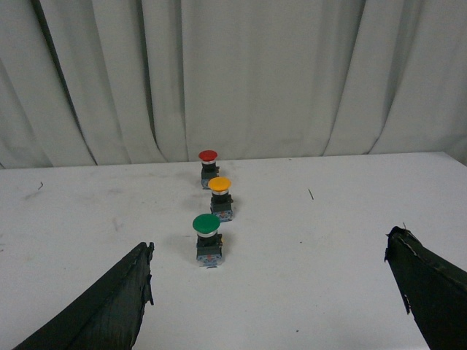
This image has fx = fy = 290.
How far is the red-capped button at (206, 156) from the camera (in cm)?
56.5
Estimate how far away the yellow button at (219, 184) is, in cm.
50.1
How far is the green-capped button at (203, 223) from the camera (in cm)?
39.7
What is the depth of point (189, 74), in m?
0.579
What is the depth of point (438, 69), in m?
0.585
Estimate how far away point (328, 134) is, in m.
0.680
